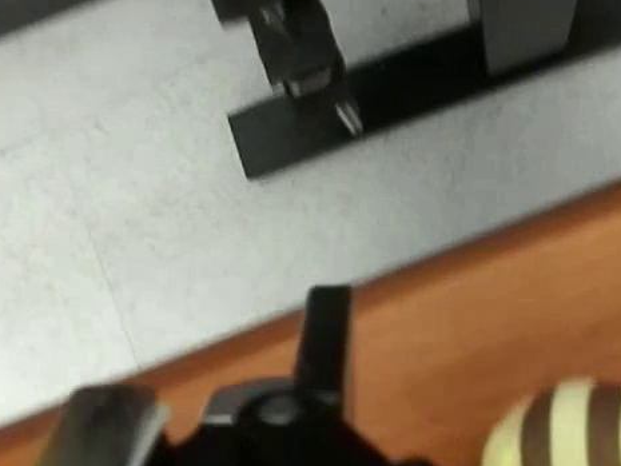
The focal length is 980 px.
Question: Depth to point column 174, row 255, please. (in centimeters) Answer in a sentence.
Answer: The photo places point column 174, row 255 at a depth of 107.9 centimetres.

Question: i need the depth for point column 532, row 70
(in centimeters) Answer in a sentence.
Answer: In this image, the depth of point column 532, row 70 is roughly 99.6 centimetres.

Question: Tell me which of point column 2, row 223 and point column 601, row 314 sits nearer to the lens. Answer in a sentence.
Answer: Between point column 2, row 223 and point column 601, row 314, the one more in the foreground is point column 601, row 314.

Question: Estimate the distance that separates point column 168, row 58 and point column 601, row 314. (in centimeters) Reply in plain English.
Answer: Straight-line distance, point column 168, row 58 to point column 601, row 314: 90.7 centimetres.

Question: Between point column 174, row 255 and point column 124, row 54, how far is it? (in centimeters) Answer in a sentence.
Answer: The distance separating point column 124, row 54 and point column 174, row 255 is roughly 22.9 centimetres.

